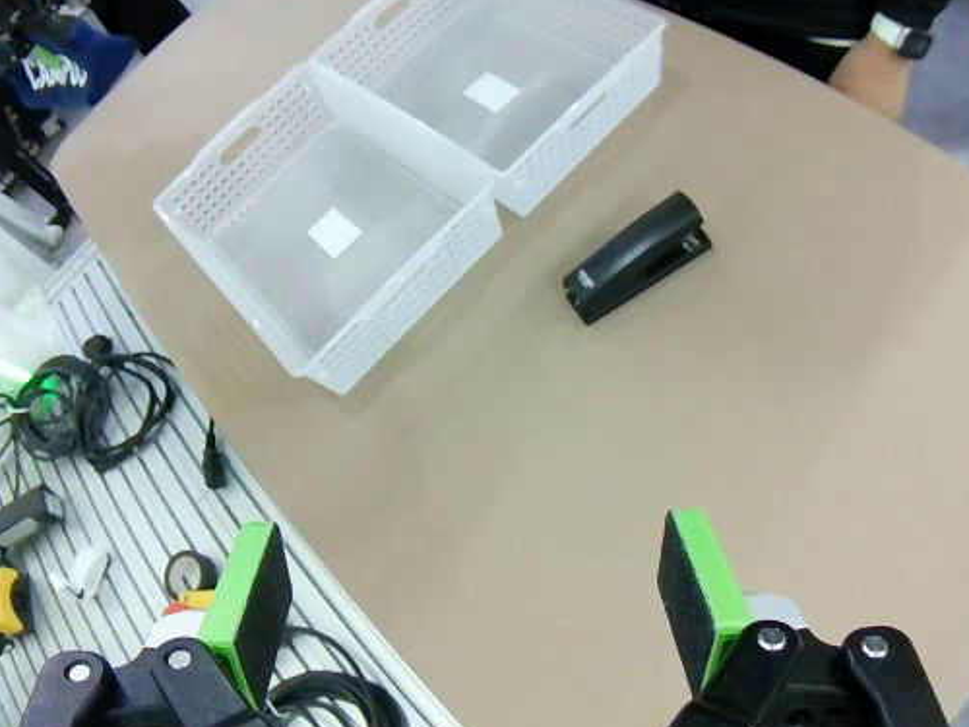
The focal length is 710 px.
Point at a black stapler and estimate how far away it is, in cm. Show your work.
Pixel: (663, 241)
Endpoints: (567, 300), (700, 215)
Size in pixels = sqrt((700 - 567)**2 + (300 - 215)**2) = 158 px
Physical size ~ 11.6 cm
Distance from the camera = focal length * physical size / size in pixels = 710 * 11.6 / 158 = 52.1 cm
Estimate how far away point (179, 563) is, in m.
0.683
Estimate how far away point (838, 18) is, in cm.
61.5
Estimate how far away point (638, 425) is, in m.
0.485
